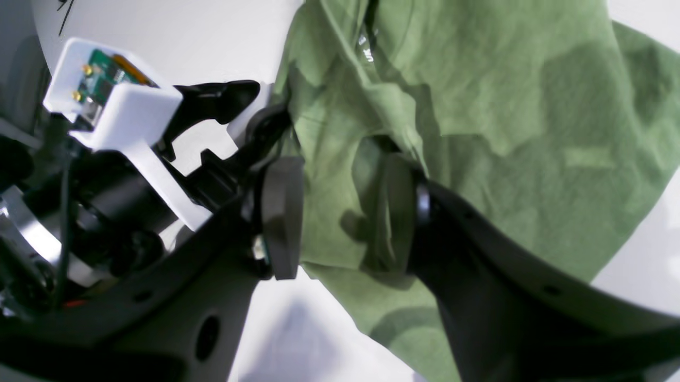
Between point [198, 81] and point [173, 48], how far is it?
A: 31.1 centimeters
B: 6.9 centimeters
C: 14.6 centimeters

B

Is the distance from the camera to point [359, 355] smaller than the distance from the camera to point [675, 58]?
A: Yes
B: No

B

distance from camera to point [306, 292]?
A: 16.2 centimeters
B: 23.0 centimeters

B

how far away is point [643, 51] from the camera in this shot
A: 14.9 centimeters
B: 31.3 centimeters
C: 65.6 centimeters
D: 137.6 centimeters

A

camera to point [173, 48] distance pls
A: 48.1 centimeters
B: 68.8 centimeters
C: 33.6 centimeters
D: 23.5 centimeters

C

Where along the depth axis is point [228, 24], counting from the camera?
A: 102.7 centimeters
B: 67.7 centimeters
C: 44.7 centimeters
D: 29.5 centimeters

D

